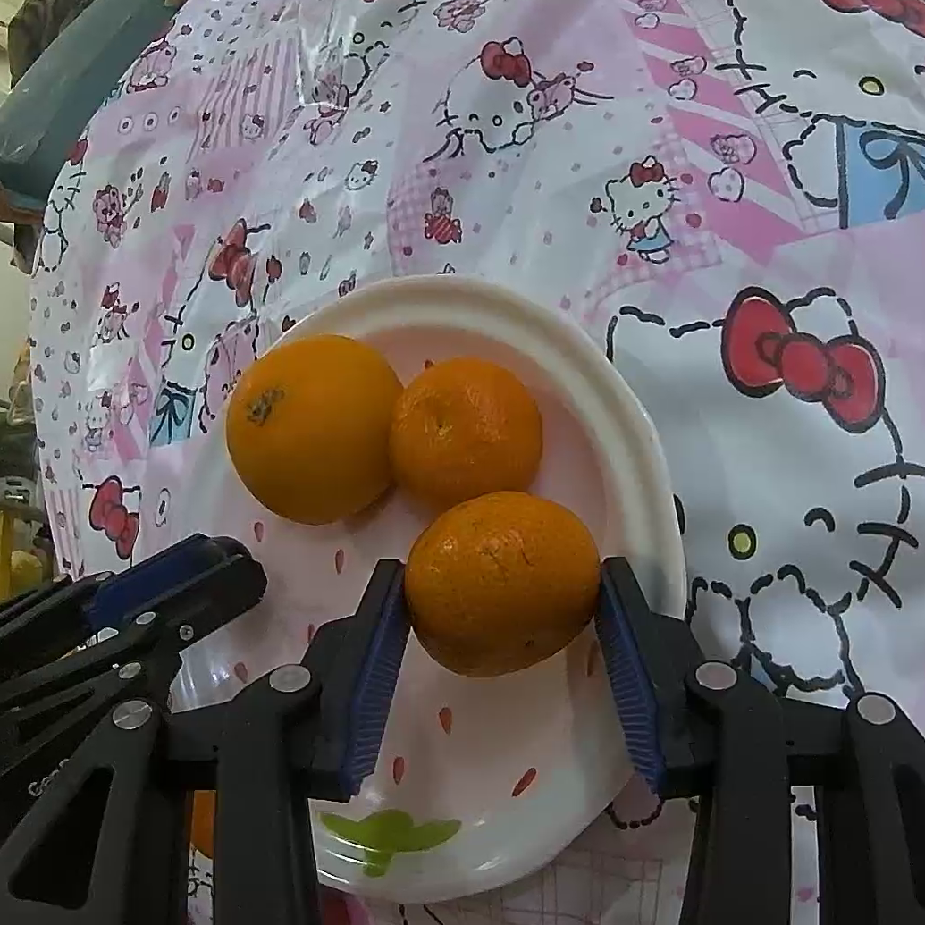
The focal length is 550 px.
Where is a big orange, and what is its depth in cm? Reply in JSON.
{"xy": [307, 415], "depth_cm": 15.0}
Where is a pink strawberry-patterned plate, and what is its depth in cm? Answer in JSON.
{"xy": [491, 773], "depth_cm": 13.4}
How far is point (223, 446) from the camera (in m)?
0.206
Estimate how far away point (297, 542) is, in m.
0.200
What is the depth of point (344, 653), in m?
0.083
